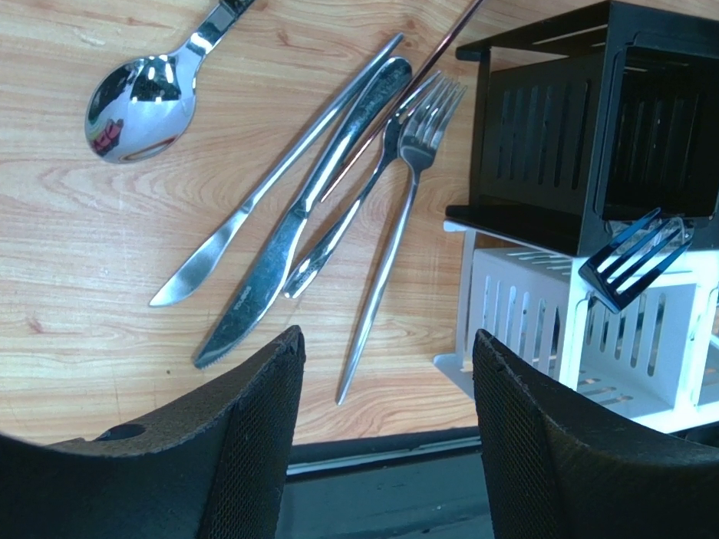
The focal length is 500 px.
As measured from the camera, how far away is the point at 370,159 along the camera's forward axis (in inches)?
12.41

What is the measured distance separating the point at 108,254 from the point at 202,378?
0.09 metres

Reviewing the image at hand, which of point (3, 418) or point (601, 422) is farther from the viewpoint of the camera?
point (3, 418)

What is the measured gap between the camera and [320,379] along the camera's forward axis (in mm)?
341

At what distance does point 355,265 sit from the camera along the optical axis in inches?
12.95

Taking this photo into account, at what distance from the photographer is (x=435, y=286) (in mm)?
352

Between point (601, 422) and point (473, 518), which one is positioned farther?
point (473, 518)

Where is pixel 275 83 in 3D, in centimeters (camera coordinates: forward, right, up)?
(28.7, -4.7, 10.6)

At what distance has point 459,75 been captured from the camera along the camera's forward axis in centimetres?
32.0

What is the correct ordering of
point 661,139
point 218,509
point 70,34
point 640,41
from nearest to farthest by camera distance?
point 218,509 < point 640,41 < point 70,34 < point 661,139

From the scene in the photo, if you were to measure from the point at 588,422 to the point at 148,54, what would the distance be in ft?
0.90

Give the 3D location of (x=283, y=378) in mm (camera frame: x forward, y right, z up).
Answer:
(117, -18, -25)

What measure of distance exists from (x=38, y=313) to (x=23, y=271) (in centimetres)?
2.5

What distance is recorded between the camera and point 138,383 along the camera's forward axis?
11.93 inches

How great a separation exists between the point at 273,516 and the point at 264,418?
28mm

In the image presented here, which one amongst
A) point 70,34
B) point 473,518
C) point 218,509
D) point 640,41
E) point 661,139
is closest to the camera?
point 218,509

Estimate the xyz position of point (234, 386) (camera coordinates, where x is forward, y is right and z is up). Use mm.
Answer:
(98, -24, -23)

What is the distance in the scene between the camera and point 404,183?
0.33 meters

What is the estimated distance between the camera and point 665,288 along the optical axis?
0.889ft

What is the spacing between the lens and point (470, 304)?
0.33 m

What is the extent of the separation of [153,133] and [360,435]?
0.792 ft

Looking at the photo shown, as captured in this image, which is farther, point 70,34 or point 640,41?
point 70,34

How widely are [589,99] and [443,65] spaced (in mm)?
123
